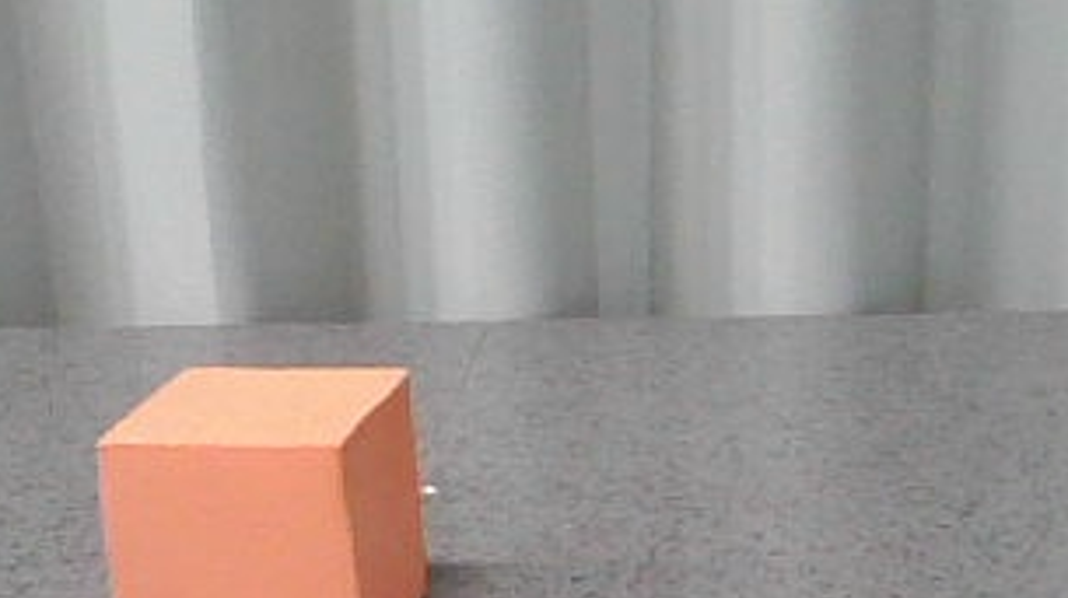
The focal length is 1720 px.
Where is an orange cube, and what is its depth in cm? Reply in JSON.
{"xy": [264, 512], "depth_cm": 39.4}
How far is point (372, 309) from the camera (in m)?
0.76
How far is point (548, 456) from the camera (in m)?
0.56
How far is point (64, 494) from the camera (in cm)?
54.7
